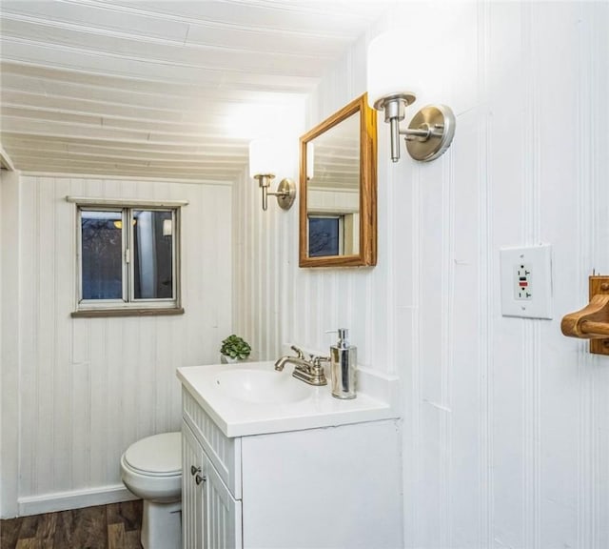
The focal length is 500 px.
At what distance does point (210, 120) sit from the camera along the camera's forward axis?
2139 millimetres

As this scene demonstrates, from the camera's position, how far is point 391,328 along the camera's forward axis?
138 cm

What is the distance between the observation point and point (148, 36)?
1452 mm

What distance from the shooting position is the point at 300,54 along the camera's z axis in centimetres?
160

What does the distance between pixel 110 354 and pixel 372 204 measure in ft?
7.27

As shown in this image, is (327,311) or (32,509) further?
(32,509)

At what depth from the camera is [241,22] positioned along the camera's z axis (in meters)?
1.39

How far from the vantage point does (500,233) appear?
987 millimetres

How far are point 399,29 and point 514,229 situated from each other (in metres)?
0.67

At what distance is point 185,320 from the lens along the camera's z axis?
318 centimetres

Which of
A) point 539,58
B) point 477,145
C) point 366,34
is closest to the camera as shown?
point 539,58

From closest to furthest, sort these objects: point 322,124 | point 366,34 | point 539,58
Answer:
1. point 539,58
2. point 366,34
3. point 322,124

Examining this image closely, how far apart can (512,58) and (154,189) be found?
99.4 inches

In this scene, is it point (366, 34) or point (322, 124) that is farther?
point (322, 124)

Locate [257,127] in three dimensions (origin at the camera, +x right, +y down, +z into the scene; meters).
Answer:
(-0.21, -0.66, 2.22)

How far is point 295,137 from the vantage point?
2041 mm

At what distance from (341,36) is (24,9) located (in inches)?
34.2

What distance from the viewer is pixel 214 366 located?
196cm

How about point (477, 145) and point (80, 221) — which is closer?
point (477, 145)

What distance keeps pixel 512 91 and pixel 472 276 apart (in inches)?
14.8

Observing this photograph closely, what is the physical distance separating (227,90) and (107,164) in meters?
1.22

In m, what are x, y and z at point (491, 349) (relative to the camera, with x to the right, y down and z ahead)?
(0.38, 0.15, 1.01)

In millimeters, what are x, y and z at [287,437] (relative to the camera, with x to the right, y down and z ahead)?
(-40, 394, 1202)
